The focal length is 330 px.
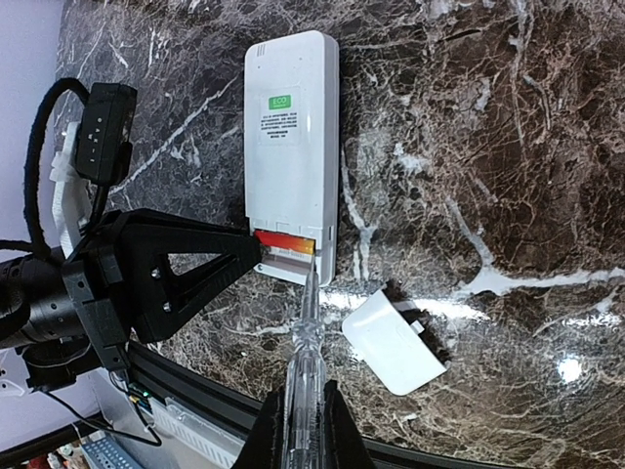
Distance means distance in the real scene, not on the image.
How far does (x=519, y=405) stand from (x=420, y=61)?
0.178 m

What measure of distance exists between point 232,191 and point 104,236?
96 millimetres

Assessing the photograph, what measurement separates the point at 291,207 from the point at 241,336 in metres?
0.120

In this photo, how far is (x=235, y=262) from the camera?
0.192 m

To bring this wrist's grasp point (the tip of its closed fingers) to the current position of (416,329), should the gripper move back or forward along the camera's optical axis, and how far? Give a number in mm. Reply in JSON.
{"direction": "forward", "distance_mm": 59}

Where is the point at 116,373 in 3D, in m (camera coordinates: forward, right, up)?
(0.417, -0.278, -0.207)

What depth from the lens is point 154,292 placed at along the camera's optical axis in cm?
16.9

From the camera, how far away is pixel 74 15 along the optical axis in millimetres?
420

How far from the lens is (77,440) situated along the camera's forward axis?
0.533 m

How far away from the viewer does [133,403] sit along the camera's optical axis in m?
0.420

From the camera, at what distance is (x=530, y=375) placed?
127 millimetres

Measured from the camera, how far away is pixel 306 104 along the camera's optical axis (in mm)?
159

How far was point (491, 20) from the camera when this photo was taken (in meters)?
0.114

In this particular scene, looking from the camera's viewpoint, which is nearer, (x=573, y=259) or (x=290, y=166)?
(x=573, y=259)

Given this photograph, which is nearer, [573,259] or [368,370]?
[573,259]

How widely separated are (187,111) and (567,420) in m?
0.323

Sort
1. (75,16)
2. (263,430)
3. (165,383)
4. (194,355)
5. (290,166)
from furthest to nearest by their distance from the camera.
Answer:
1. (75,16)
2. (165,383)
3. (194,355)
4. (290,166)
5. (263,430)

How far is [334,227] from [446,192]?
6.1 centimetres

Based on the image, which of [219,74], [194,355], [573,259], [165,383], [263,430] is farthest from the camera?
[165,383]

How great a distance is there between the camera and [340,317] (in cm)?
18.8

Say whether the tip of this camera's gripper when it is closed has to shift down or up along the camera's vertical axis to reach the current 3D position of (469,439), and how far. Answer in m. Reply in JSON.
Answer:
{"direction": "down", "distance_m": 0.063}

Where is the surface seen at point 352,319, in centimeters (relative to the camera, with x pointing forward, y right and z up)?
(17.2, 2.6, -4.5)

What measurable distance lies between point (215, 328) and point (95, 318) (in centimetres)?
13.3

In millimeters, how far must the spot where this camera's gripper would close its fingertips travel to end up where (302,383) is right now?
7

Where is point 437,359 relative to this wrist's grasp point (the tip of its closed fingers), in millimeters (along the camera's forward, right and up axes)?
(53, 65, -9)

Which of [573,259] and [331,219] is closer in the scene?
[573,259]

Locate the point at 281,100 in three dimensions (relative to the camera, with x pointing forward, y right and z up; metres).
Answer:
(0.167, -0.011, 0.071)
